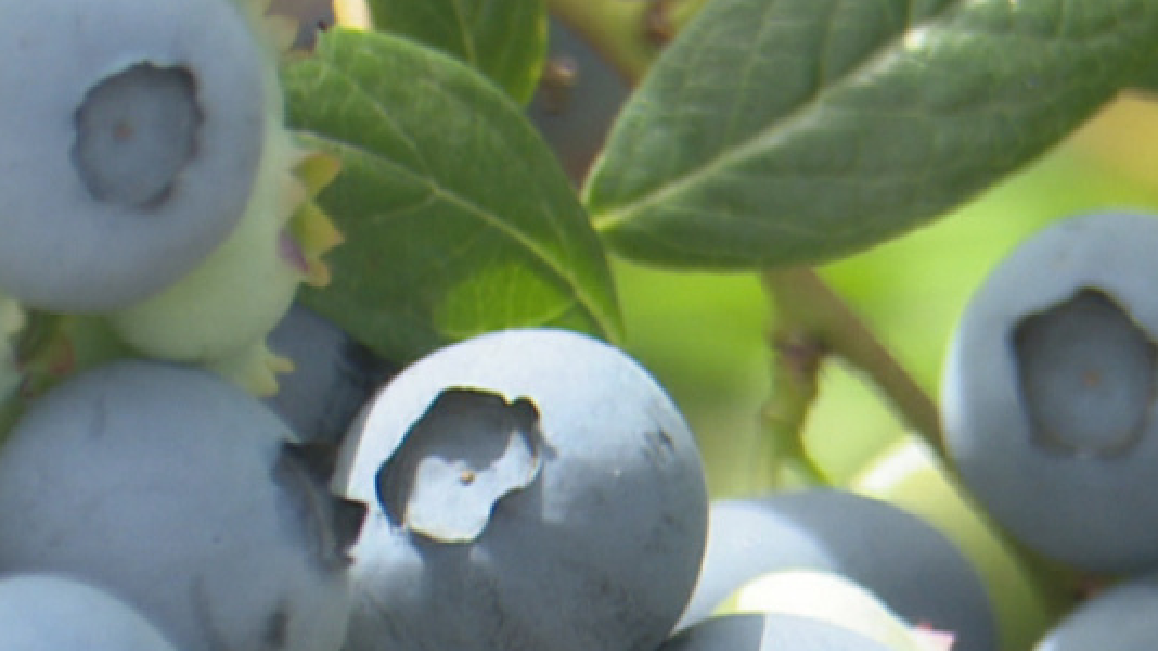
From the image, the width of the green leaf at 441,202 is estimated at 0.013 meters.
Relative to the camera, the green leaf at 441,202 sits at a depth of 0.180 meters.
